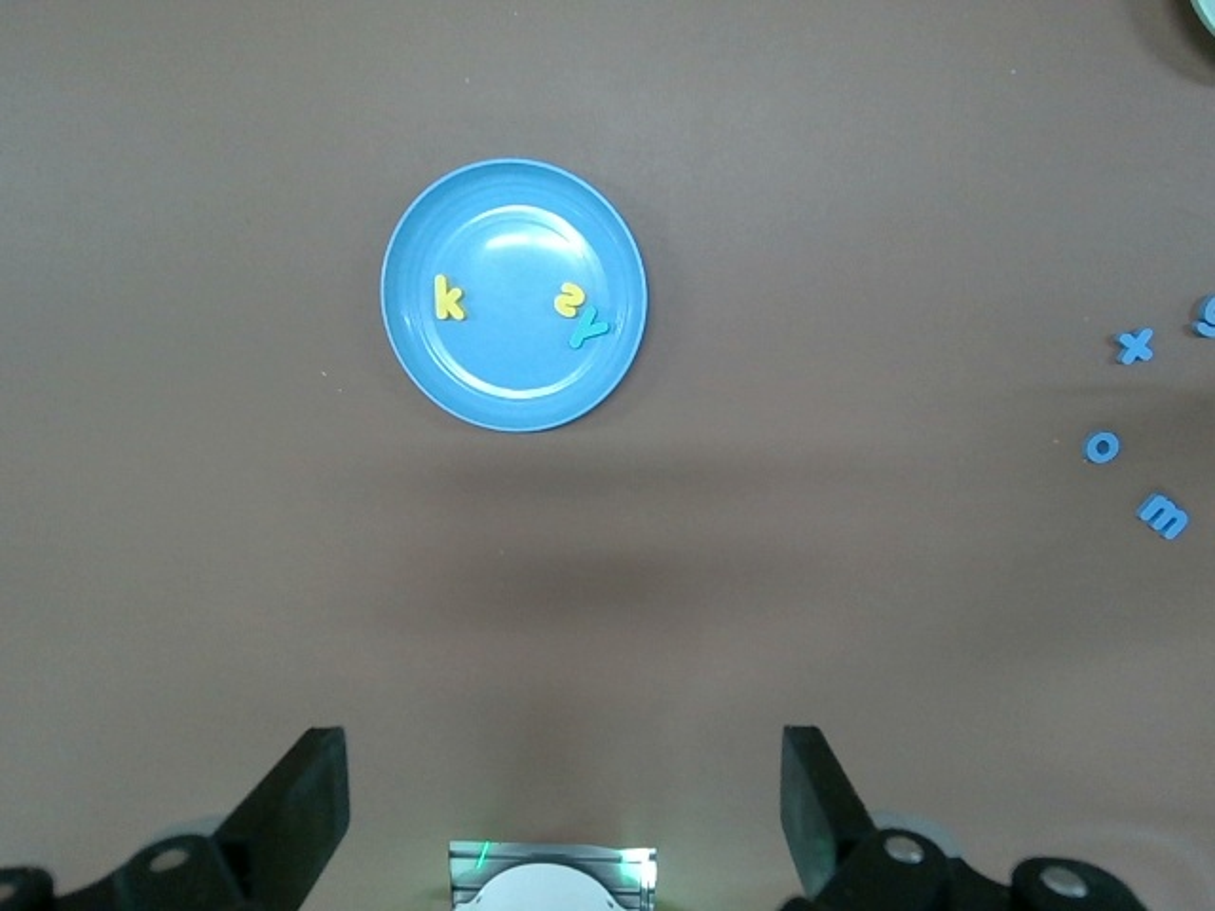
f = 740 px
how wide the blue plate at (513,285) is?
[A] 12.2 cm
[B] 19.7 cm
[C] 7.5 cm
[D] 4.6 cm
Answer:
B
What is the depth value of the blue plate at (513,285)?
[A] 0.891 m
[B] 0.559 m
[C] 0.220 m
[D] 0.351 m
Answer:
B
